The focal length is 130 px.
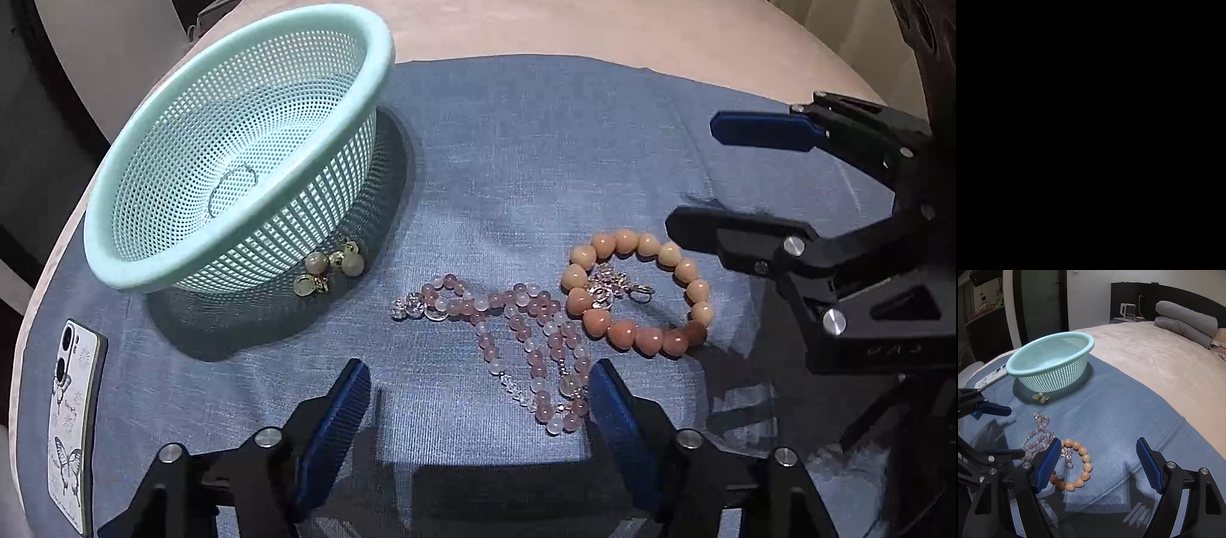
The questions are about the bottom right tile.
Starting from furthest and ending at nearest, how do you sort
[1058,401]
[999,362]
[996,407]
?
[999,362] → [1058,401] → [996,407]

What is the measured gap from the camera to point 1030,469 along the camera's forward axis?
0.07m

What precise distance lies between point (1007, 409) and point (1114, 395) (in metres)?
0.19

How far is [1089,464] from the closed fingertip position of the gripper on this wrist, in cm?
4.3

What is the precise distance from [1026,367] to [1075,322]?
166.8 cm

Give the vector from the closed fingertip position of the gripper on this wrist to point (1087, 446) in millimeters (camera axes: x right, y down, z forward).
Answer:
(-12, 20, 43)

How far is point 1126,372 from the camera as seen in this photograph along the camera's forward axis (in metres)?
0.30

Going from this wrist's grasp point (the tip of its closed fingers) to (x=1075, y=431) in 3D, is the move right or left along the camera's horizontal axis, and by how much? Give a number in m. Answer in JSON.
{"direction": "left", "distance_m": 0.032}

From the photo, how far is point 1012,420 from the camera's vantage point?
204 mm

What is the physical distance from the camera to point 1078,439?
18.0 centimetres

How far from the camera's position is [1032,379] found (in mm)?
203

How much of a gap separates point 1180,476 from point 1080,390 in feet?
0.75

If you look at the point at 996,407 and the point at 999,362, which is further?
the point at 999,362

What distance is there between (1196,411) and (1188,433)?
7.5 centimetres

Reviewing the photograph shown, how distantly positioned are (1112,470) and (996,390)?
34.4cm

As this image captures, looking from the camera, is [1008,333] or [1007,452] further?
[1008,333]

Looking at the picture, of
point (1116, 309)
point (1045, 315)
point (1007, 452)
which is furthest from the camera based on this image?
point (1116, 309)

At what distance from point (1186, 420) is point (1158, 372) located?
0.16m

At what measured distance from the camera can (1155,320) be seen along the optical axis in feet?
3.07

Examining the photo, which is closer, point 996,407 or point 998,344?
point 996,407

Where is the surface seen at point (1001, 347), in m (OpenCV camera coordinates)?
(-1.095, -0.691, 1.126)

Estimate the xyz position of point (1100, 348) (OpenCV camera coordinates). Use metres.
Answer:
(0.028, -0.196, 0.418)

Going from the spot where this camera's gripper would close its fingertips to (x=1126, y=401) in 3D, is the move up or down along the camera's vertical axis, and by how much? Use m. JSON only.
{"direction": "up", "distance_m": 0.045}

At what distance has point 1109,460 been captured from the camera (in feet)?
0.51

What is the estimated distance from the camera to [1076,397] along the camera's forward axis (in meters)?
0.24

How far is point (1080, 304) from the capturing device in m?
1.40

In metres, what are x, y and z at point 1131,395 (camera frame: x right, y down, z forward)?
(0.076, -0.018, 0.239)
